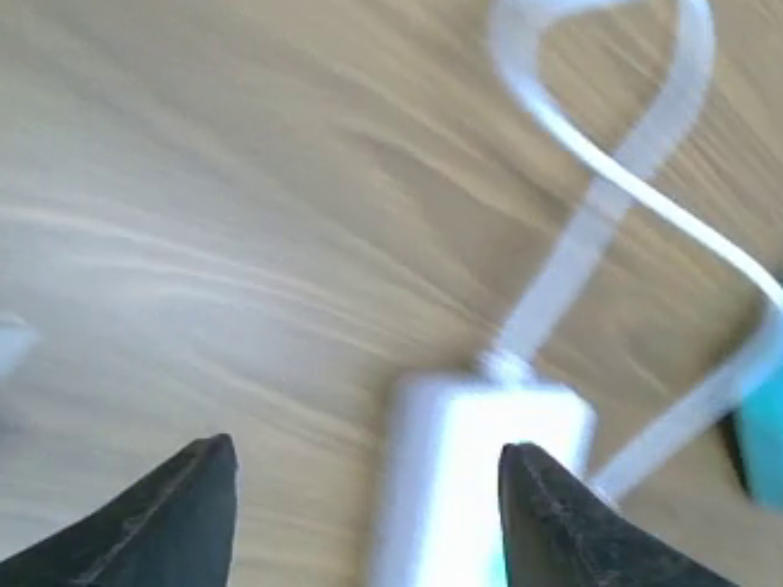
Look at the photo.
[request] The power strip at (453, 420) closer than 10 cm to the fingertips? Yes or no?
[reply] no
